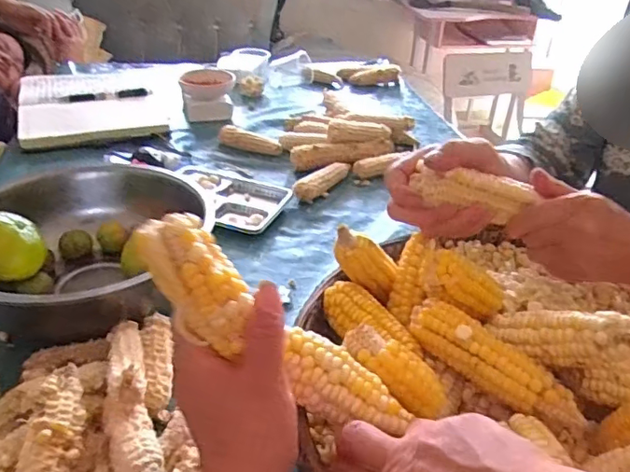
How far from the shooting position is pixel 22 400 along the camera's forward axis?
36.2cm

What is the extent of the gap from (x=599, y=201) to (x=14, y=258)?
1.602ft

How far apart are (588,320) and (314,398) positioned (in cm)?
18.2

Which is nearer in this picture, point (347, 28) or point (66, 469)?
point (66, 469)

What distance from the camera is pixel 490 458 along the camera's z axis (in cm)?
24.5

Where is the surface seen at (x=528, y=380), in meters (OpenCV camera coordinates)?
(0.142, 0.095, 0.354)

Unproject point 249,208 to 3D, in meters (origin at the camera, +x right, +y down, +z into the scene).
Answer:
(-0.077, -0.033, 0.646)

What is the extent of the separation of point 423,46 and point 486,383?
2038mm

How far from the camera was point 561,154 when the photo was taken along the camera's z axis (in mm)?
653

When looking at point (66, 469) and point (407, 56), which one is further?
point (407, 56)

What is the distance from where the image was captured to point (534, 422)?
1.129 ft

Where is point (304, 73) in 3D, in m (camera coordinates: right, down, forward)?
(-0.019, -0.315, 1.051)

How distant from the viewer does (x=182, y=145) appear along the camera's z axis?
0.81m

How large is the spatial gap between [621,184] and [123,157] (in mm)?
635

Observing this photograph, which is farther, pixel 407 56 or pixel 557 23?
pixel 407 56

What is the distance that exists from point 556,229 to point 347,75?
2.409 ft

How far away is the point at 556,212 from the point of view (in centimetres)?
43.5

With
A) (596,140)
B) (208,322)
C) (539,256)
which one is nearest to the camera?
(208,322)

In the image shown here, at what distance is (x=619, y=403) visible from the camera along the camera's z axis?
1.171 ft

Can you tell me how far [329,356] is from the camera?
33.1 cm

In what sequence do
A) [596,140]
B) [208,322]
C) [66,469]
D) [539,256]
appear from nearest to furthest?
1. [208,322]
2. [66,469]
3. [539,256]
4. [596,140]

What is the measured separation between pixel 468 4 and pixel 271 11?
761mm

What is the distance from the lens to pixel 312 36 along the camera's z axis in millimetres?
2176
